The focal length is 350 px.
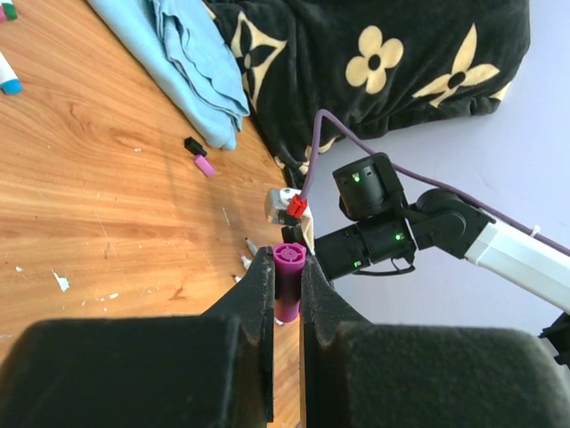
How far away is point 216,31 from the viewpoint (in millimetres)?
572

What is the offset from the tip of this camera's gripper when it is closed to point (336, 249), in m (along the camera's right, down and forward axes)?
(0.056, 0.020, 0.269)

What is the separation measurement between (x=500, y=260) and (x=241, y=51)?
1.677 feet

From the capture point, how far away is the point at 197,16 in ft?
1.68

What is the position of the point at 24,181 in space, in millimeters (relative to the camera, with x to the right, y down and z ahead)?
(-179, -24, 232)

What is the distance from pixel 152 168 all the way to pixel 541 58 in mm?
823

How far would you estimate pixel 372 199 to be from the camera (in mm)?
403

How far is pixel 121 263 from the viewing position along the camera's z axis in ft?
0.94

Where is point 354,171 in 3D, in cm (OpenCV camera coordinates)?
(7.3, -5.2, 40.0)

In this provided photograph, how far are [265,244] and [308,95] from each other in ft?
0.92

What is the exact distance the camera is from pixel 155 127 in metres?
0.39

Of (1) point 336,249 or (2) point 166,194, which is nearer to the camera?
(2) point 166,194

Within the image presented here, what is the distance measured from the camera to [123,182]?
1.035 ft

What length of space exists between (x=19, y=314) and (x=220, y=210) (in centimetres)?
27.6

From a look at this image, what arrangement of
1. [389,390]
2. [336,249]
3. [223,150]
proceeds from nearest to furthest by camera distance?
[389,390] → [336,249] → [223,150]

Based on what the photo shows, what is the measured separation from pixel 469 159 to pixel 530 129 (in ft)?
0.43

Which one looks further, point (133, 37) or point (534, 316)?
point (534, 316)

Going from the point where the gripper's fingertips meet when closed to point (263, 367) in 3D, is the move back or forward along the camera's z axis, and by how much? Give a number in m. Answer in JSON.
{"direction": "back", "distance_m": 0.100}

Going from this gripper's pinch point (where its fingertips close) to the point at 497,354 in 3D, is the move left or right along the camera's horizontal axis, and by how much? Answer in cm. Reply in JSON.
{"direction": "right", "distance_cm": 2.0}

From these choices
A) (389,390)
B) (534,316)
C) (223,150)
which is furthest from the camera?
(534,316)

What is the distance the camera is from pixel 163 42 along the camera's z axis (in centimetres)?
40.6

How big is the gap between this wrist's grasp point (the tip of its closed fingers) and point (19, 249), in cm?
18.2

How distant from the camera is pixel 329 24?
0.59 metres

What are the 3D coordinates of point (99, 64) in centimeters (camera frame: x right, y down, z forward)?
(-18.6, -14.8, 33.4)

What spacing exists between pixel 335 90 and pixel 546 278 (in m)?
0.43

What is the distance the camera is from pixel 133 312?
280 mm
